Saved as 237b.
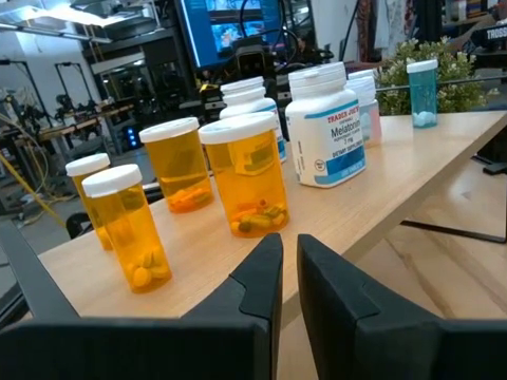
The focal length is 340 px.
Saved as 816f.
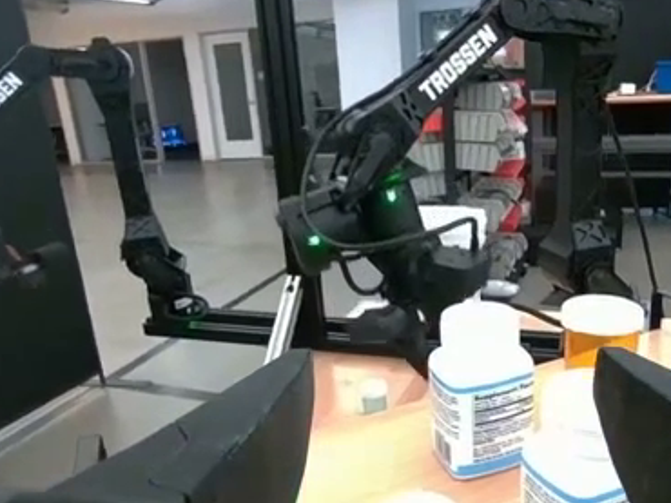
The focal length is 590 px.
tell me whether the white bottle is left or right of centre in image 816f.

right

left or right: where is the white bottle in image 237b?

right

